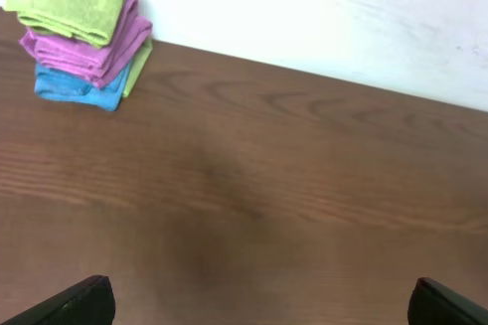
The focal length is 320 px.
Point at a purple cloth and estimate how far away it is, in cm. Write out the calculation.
Location: (65, 54)
Opposite edges: (41, 64), (149, 33)
Apparent span = sqrt((149 - 41)^2 + (64 - 33)^2) = 112 px
Real span ≈ 16.4 cm
Distance = focal length * real span / apparent span = 320 * 16.4 / 112 = 46.9 cm
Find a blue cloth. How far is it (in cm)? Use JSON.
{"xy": [61, 87], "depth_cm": 46.8}
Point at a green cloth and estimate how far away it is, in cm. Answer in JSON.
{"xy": [79, 19], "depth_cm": 39.5}
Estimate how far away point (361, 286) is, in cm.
48.2
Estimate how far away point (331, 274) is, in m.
0.477
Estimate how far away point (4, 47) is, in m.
0.504
